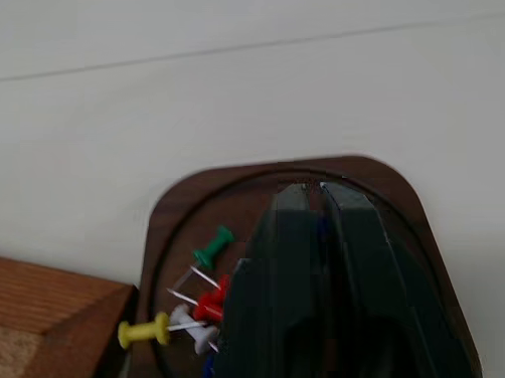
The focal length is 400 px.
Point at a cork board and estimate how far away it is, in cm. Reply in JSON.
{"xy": [37, 325], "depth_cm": 11.7}
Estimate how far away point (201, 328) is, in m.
0.115
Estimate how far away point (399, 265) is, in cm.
6.4
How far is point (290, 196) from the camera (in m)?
0.084
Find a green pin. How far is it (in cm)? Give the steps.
Position in the image: (207, 254)
Edges: (200, 263), (230, 232)
Size in the image = √((230 - 200)² + (263 - 232)²) = 43 px
Real size ≈ 1.4 cm
Depth = focal length · real size / size in the image = 400 · 1.4 / 43 = 13.0 cm
